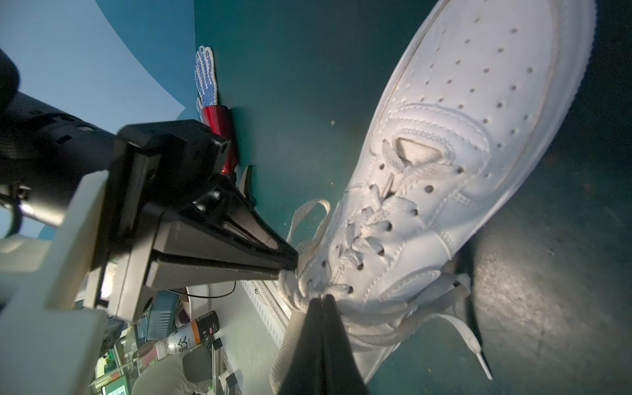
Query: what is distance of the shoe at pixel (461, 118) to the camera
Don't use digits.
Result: Nine centimetres
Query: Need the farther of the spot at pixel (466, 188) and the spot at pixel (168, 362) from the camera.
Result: The spot at pixel (466, 188)
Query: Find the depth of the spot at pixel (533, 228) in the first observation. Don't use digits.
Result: Thirteen centimetres
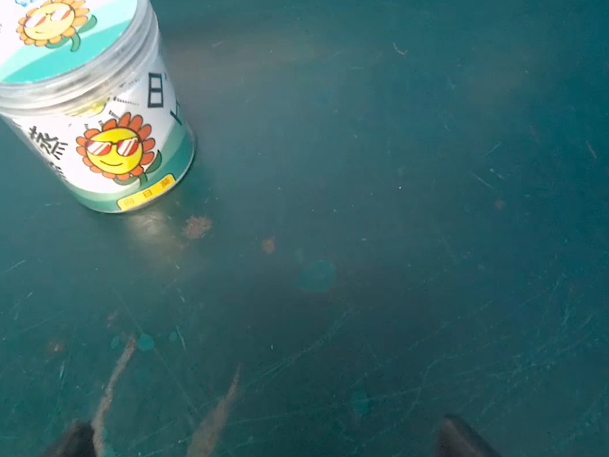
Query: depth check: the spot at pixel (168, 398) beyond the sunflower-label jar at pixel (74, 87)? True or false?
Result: True
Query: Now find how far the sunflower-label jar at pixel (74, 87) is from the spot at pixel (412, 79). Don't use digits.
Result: Twenty centimetres
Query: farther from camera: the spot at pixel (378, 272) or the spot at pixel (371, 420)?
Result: The spot at pixel (378, 272)
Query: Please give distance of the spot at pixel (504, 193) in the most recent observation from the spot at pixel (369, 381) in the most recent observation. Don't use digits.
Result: Eleven centimetres
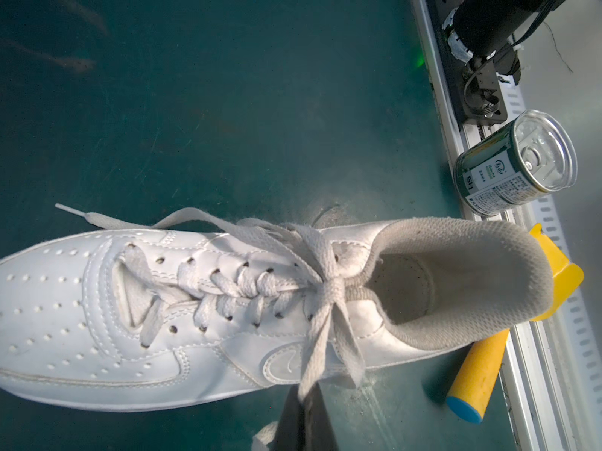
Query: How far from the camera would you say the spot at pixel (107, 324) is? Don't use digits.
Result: Eleven centimetres
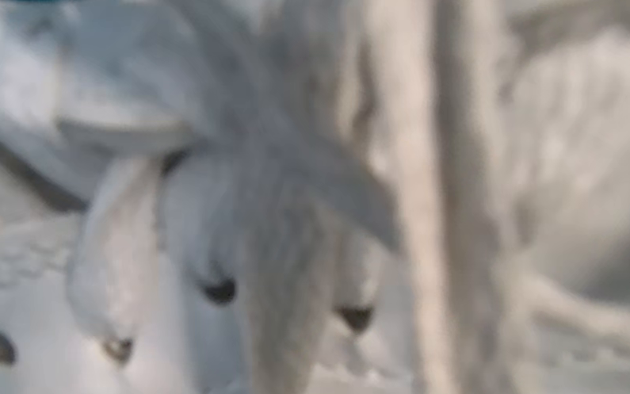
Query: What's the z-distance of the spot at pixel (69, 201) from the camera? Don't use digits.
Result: Six centimetres
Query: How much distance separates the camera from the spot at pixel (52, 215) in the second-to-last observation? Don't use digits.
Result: Seventeen centimetres
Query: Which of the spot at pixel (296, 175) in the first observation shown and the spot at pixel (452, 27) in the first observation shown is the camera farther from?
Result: The spot at pixel (296, 175) in the first observation shown
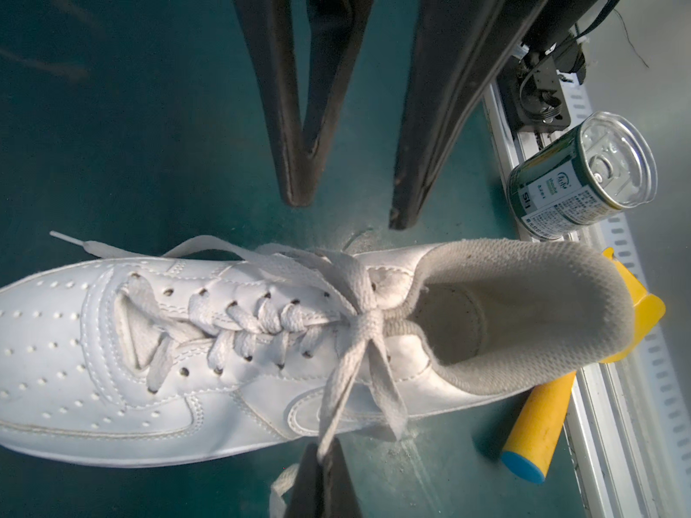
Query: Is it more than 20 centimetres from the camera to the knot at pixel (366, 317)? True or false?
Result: False
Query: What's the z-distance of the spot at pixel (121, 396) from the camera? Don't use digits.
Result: Ten centimetres
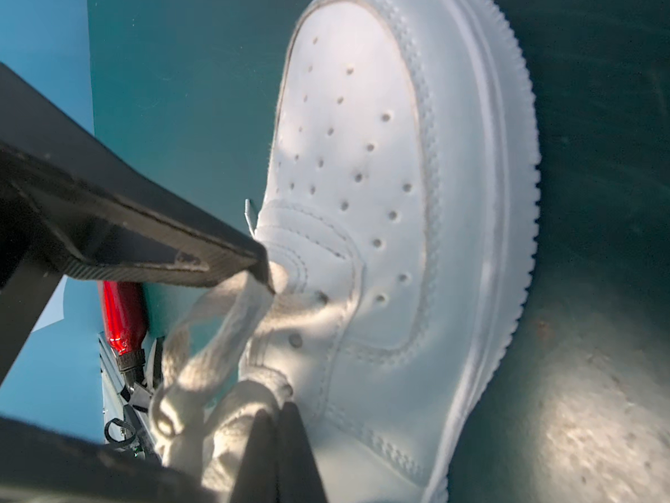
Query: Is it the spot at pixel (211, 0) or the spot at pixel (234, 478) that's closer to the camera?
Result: The spot at pixel (234, 478)
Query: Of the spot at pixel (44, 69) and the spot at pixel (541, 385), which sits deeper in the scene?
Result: The spot at pixel (44, 69)
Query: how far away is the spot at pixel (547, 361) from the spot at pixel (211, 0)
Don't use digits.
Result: Twenty-seven centimetres
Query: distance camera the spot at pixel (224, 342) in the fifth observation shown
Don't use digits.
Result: Eleven centimetres
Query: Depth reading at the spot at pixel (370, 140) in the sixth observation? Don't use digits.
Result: Nine centimetres
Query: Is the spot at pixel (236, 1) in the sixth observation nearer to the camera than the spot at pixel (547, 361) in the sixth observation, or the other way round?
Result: The spot at pixel (547, 361) in the sixth observation
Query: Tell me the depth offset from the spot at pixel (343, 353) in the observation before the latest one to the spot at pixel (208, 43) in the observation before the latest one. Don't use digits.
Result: Twelve centimetres
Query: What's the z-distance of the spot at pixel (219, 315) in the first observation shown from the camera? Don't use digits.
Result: Seventy-two centimetres
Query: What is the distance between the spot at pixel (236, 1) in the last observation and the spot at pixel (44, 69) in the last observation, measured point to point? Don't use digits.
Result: Fifty-four centimetres
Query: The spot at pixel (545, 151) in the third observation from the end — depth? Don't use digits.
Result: Five centimetres
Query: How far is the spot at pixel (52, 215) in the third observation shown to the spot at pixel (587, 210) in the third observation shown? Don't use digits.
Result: Fifty-five centimetres
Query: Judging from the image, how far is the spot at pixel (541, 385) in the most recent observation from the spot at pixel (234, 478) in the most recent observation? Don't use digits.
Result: Ten centimetres
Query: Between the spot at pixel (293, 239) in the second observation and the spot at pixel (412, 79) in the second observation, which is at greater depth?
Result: The spot at pixel (412, 79) in the second observation
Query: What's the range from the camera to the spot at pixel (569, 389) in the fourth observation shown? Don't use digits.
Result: Five centimetres
